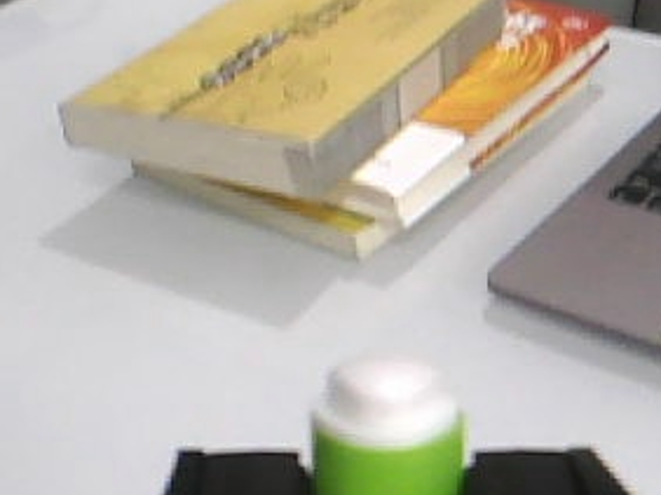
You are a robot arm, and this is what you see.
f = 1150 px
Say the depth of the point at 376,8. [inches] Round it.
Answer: Depth: 24 in.
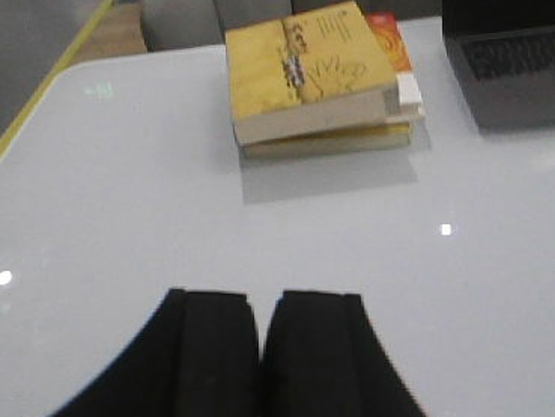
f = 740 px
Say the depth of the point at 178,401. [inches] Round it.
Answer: Depth: 3 in.
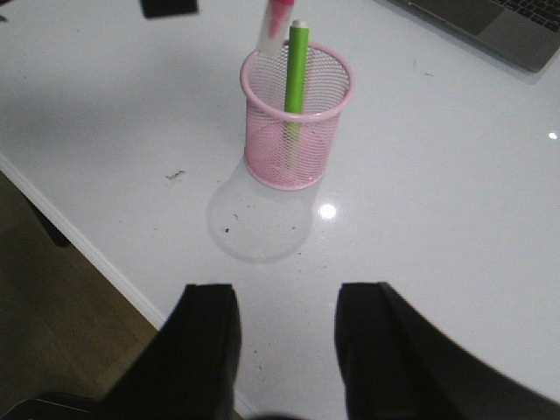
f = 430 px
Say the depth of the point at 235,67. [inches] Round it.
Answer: Depth: 19 in.
